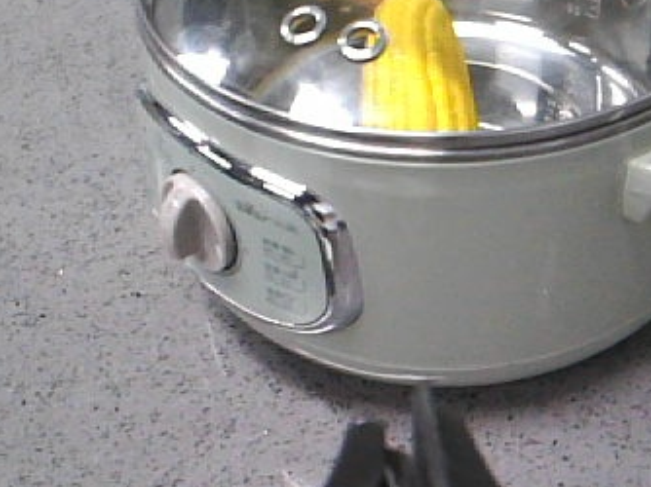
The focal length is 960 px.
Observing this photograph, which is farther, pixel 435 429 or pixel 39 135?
pixel 39 135

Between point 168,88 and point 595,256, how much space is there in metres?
0.160

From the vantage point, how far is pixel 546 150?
0.290m

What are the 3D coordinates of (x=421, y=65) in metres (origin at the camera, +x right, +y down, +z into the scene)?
(0.038, -0.070, 0.376)

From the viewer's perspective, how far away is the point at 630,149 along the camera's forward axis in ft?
0.978

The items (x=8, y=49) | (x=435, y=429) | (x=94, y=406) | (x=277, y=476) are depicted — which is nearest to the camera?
(x=435, y=429)

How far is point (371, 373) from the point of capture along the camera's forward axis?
36.6cm

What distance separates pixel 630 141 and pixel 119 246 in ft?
0.862

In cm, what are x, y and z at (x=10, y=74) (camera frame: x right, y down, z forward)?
(-18.5, -10.0, 58.2)

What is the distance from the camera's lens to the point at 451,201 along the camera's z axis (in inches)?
11.82

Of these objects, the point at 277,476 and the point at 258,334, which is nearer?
the point at 277,476

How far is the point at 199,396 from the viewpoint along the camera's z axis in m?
0.401

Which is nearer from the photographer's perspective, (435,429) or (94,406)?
(435,429)

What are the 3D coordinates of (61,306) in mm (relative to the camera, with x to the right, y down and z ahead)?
(-119, 29, 445)

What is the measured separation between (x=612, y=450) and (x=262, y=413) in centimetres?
13.9

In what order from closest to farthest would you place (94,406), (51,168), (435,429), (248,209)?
(435,429) → (248,209) → (94,406) → (51,168)

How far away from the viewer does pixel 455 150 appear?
0.947ft

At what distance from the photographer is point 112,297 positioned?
0.446m

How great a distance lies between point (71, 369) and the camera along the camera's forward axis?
16.48 inches

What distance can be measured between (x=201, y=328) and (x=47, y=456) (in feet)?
0.268

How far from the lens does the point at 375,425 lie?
0.358ft

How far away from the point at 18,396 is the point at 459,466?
0.346 m

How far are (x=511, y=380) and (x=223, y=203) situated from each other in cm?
13.1
